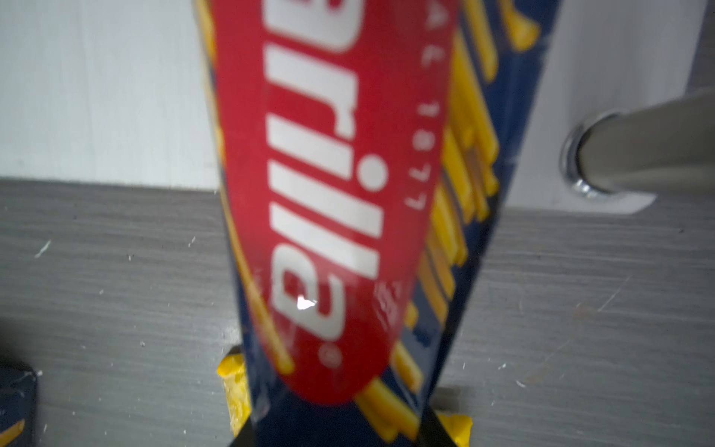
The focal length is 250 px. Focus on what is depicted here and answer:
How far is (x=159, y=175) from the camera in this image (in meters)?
0.12

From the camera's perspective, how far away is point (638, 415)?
0.17 meters

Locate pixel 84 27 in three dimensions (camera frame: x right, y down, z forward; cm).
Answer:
(-11.8, -8.3, 11.3)

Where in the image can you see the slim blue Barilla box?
(336,194)

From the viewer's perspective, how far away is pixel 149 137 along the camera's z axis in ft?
0.38

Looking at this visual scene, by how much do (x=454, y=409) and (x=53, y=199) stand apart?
355 millimetres

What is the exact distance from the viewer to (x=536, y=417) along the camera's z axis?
6.99 inches

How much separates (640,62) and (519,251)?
10.3 centimetres

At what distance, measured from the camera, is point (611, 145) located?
3.21 inches

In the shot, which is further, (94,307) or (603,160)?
(94,307)

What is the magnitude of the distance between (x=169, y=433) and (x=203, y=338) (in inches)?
3.86

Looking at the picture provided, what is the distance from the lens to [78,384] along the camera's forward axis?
0.23 metres

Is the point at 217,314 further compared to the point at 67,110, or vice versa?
the point at 217,314

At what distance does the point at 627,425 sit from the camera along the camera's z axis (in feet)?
0.56

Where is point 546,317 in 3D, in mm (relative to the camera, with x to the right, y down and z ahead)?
(135, 58, 167)

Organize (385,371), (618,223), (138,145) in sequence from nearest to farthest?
(385,371)
(138,145)
(618,223)

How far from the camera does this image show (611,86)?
0.09m

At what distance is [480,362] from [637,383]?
99mm
